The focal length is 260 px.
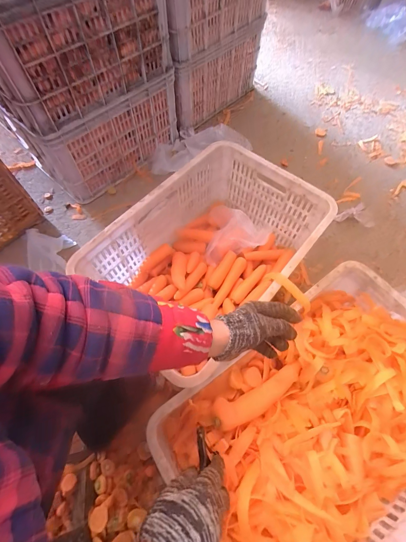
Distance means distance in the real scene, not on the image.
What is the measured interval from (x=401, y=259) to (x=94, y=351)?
3.156 feet

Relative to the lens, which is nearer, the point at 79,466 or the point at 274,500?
the point at 274,500

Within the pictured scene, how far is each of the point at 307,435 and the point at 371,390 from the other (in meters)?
0.149

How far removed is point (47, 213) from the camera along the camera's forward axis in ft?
3.094

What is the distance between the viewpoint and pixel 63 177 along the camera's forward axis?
860 millimetres

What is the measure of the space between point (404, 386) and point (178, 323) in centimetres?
43.8

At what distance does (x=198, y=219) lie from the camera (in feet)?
2.664

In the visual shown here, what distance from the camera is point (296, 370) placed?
0.501 meters

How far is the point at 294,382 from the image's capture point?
48.5 cm

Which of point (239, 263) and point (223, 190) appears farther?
point (223, 190)

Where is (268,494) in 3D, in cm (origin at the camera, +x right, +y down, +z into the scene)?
(9.3, 31.7, 36.9)

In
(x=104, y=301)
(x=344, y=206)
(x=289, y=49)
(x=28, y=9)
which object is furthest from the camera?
(x=289, y=49)

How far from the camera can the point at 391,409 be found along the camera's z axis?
452 millimetres

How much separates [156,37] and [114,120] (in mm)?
267

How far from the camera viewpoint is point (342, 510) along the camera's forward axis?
394mm

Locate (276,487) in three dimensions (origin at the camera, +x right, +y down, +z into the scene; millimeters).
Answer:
(107, 315, 378)

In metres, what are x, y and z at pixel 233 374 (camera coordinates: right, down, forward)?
(0.054, 0.186, 0.467)

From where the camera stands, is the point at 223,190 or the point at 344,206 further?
the point at 344,206

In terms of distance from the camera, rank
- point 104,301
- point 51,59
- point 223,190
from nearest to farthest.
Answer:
point 104,301, point 51,59, point 223,190

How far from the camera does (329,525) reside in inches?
15.31

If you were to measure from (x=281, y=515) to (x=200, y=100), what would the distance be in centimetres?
126.8

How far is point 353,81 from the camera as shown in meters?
1.323

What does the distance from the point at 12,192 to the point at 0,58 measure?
34.4 centimetres
